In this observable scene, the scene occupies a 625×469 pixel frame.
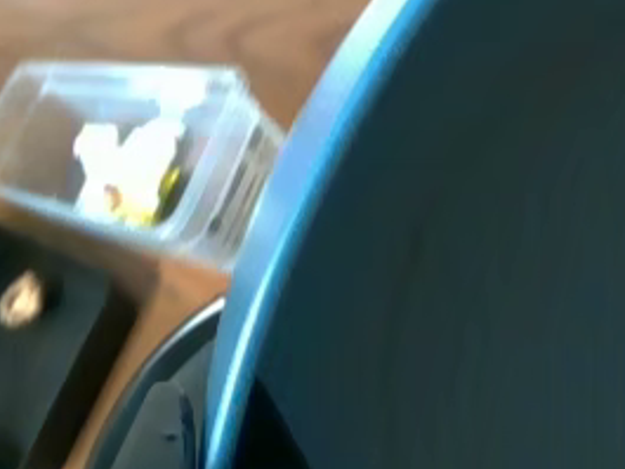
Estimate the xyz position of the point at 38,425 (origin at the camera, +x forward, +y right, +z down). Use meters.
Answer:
(0.576, -0.209, 0.146)

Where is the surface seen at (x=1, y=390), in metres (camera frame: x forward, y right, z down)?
(0.678, -0.283, 0.142)

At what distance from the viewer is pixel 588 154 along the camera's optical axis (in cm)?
12.9

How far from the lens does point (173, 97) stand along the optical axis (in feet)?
2.033

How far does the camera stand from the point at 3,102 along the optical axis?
0.705 meters

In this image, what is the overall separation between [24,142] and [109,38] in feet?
0.593

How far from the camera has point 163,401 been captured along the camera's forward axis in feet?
0.280

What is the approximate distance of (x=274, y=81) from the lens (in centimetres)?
66.0

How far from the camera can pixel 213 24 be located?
73.9 cm

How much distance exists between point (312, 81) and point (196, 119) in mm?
117

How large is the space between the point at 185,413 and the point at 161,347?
1.707 ft

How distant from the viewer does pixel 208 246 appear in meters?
0.538

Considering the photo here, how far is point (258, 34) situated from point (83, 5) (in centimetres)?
32.5

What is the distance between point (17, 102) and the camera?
71.5cm

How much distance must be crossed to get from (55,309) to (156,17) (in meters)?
0.333

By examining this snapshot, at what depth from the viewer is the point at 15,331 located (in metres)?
0.701

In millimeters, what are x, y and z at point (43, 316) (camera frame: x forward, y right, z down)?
(686, -247, 76)
